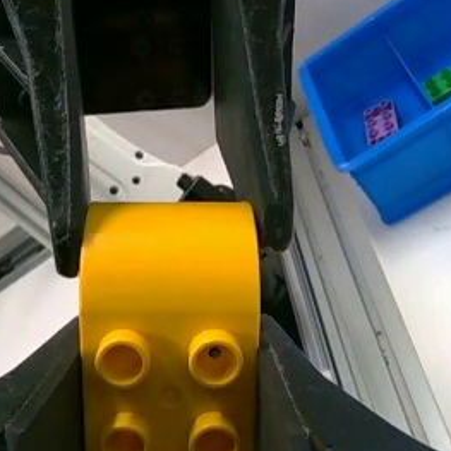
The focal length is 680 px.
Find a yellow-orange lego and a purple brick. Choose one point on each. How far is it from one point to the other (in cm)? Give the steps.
Yellow-orange lego: pixel (168, 276), depth ≈ 12.1 cm
Purple brick: pixel (381, 119), depth ≈ 65.3 cm
Offset across the image ≈ 22.1 cm
Depth offset = 65.3 - 12.1 = 53.2 cm
Straight-line distance = √(offset across the image² + depth offset²) = √(22.1² + 53.2²) = 57.6 cm
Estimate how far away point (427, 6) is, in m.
0.652
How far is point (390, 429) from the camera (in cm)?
8.3
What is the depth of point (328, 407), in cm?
9.1
